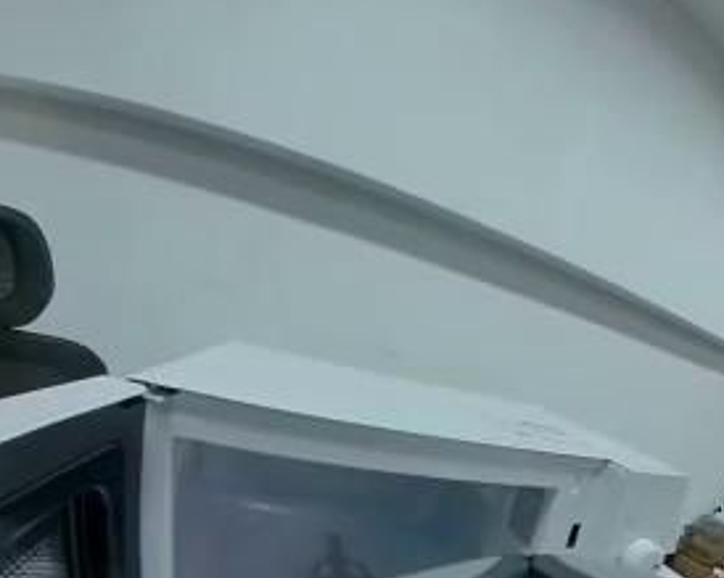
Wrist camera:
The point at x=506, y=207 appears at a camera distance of 130.2 cm.
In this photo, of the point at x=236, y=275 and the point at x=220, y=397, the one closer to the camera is the point at x=220, y=397.
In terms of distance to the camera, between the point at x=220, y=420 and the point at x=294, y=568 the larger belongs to the point at x=294, y=568.
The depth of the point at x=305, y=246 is 135.6 cm.
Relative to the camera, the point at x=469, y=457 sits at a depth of 25.5 cm.
